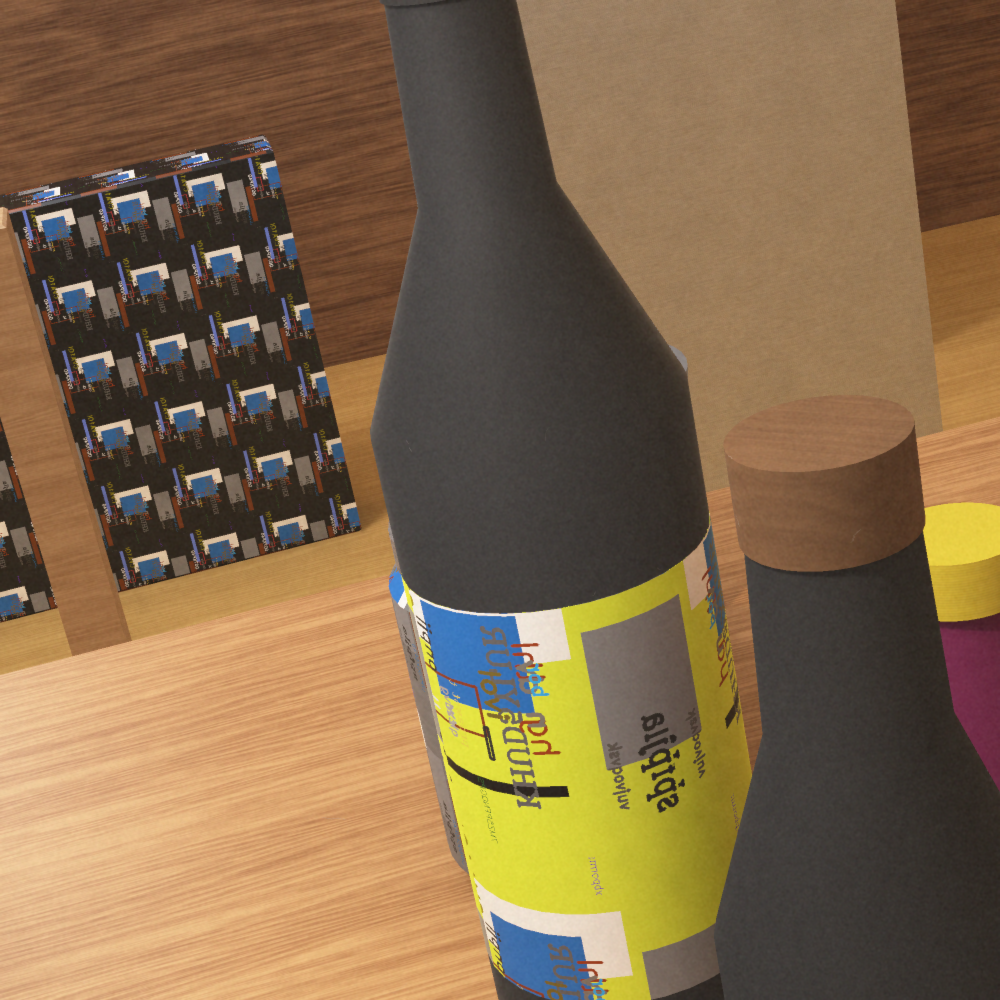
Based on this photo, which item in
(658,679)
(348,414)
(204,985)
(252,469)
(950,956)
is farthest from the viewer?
(348,414)

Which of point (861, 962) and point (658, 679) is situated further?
point (658, 679)

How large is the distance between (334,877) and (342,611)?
0.194m

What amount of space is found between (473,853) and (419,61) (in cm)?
19.7

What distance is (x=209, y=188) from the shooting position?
3.007 metres

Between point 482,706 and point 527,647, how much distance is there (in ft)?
0.073

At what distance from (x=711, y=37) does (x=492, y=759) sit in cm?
167.9

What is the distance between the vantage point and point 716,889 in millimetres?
515

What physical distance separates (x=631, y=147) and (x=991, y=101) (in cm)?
208.7

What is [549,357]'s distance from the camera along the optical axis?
461 mm

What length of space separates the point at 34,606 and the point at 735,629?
2.537m

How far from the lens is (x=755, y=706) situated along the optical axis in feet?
2.355

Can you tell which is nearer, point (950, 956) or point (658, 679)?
point (950, 956)

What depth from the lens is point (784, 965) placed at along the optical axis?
348 mm

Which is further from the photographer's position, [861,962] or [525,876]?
[525,876]

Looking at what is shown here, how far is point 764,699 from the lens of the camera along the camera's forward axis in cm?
34.5

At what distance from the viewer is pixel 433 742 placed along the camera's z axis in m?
0.631

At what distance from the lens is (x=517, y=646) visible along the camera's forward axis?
1.575ft

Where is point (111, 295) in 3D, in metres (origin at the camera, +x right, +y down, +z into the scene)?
(-0.561, -0.295, 3.034)

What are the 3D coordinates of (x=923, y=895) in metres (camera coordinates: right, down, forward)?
(0.068, 0.064, 0.339)

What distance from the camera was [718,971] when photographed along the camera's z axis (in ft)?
1.712

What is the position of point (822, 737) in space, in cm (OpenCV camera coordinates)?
(5.2, 3.8, 33.7)

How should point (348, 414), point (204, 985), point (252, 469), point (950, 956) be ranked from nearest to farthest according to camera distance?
point (950, 956) → point (204, 985) → point (252, 469) → point (348, 414)
